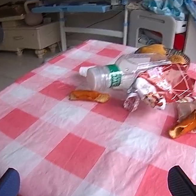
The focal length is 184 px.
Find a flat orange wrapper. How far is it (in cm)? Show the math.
Position in the image: (89, 96)
Edge pixels: (69, 94), (109, 98)
Size in the image = sqrt((109 - 69)**2 + (98 - 94)**2) = 40 px
Real size ~ 6.8 cm
Distance = focal length * real size / size in the image = 184 * 6.8 / 40 = 31.3 cm
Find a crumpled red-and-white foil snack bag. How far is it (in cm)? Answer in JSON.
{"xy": [159, 88], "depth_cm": 27.4}
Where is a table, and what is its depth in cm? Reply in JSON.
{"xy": [93, 156], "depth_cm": 21.7}
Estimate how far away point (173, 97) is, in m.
0.27
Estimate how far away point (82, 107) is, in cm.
29.4
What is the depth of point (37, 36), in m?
1.42
